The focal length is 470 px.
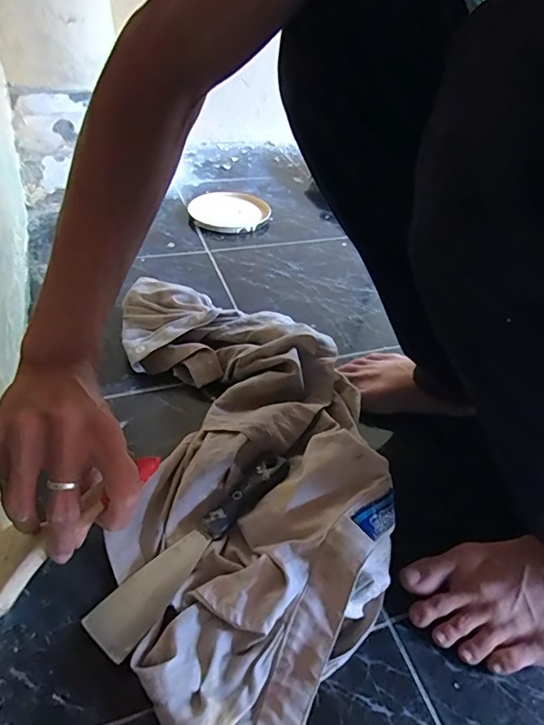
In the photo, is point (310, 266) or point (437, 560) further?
point (310, 266)

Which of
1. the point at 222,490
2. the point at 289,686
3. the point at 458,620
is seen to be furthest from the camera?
the point at 222,490

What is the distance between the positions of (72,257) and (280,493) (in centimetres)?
24.8

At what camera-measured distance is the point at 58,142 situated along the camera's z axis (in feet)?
2.724

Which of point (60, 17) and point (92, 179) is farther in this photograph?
point (60, 17)

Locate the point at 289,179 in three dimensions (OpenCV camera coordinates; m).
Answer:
(0.039, -0.404, 1.049)

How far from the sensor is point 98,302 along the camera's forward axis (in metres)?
0.342

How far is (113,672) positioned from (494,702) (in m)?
0.271

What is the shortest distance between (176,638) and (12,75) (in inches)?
34.48

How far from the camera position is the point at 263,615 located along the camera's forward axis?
1.094 ft

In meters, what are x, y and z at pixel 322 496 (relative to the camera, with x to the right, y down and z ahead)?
(0.042, 0.112, 0.397)

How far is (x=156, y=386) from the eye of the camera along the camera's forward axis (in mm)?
547

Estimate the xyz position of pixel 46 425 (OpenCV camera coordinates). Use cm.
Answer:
(-13.8, 3.8, 29.0)

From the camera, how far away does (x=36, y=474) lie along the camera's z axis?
289 millimetres

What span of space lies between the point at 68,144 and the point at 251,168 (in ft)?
1.305

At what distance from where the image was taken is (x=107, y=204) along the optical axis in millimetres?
331

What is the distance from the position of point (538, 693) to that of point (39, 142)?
977 mm

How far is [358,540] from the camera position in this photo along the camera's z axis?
353mm

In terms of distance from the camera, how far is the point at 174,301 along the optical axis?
1.933ft

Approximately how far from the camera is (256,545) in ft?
1.275

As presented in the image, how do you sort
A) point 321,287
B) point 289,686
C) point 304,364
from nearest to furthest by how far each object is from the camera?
1. point 289,686
2. point 304,364
3. point 321,287

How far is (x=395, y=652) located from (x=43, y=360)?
0.337m

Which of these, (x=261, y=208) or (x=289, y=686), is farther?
(x=261, y=208)
